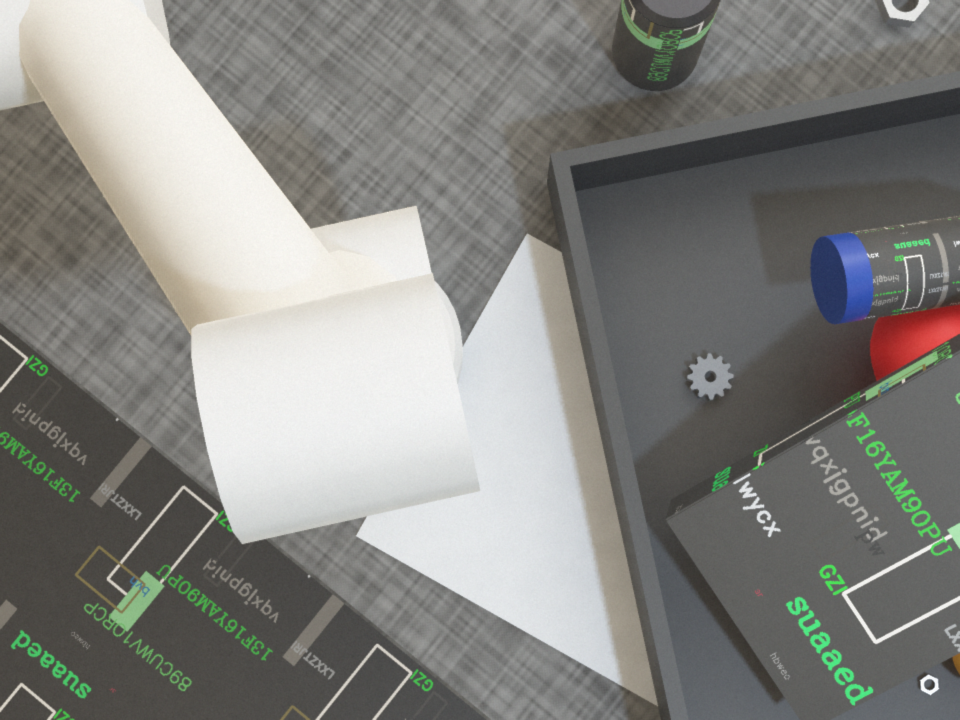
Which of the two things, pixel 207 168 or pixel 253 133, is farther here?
pixel 253 133

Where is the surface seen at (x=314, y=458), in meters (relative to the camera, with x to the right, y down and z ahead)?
(-0.060, 0.035, 0.658)

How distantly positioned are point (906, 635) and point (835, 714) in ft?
0.201

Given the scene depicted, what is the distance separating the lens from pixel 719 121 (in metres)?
1.030

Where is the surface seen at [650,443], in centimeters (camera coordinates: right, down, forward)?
(10.1, 4.9, 108.0)

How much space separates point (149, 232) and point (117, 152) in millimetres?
55

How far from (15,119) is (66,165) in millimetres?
43

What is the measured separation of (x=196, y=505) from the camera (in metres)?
1.869

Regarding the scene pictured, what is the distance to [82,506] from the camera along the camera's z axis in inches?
73.62

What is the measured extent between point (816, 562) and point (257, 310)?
16.39 inches

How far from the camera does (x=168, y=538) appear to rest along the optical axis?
6.119ft

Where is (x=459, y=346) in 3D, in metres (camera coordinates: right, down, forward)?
(-0.012, -0.008, 1.059)

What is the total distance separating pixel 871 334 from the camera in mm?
1087

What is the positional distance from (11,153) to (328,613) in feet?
2.777

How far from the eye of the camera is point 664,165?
1.078 metres

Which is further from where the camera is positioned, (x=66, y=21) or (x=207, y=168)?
(x=66, y=21)

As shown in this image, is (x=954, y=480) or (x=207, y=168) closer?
(x=207, y=168)

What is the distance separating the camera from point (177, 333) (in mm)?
1096

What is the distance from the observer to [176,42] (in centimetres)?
111.9

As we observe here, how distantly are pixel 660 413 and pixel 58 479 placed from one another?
3.157 feet

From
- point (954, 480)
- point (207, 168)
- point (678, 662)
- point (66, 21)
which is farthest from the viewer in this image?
point (678, 662)

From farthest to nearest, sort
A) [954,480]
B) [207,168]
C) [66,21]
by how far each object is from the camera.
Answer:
[954,480]
[66,21]
[207,168]

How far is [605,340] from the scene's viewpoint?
1.015m
